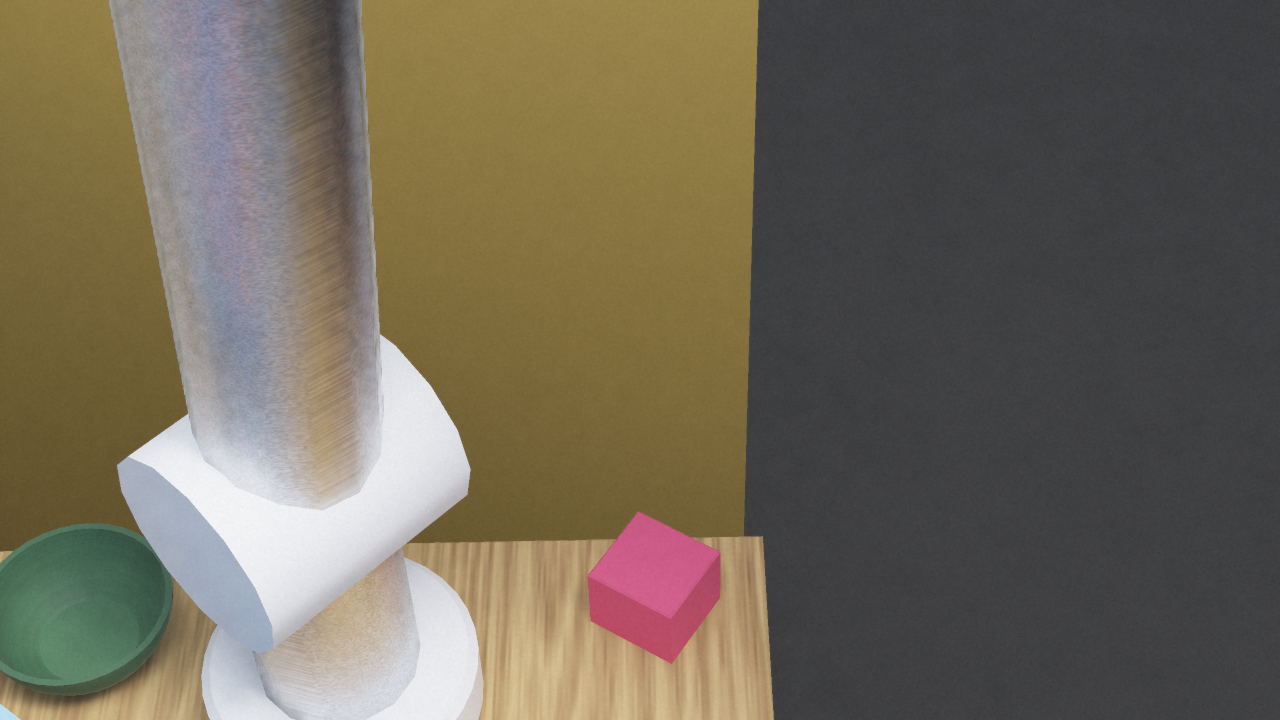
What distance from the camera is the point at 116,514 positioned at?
4.648 feet

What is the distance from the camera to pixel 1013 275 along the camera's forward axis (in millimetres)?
2235

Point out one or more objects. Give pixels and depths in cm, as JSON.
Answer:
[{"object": "block", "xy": [654, 586], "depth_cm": 88.1}]

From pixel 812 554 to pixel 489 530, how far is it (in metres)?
0.627

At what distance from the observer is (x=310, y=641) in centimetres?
79.3

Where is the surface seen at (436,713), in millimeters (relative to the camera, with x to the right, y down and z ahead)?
(-85, 147, 844)

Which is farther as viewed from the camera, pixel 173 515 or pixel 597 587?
pixel 597 587

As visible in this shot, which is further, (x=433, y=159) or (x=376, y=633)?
(x=433, y=159)

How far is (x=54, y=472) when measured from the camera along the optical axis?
4.529 feet

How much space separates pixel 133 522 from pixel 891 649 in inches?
31.08

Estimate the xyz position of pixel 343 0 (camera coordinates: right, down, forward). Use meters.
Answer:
(-0.081, -0.098, 0.553)

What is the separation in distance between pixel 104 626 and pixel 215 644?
0.074m

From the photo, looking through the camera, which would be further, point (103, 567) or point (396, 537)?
point (103, 567)

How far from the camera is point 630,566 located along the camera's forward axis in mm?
888

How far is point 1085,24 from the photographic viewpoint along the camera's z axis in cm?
251.5

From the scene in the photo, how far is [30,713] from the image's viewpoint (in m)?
0.889

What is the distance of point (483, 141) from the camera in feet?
3.789

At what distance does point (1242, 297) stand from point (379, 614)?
160.6 centimetres
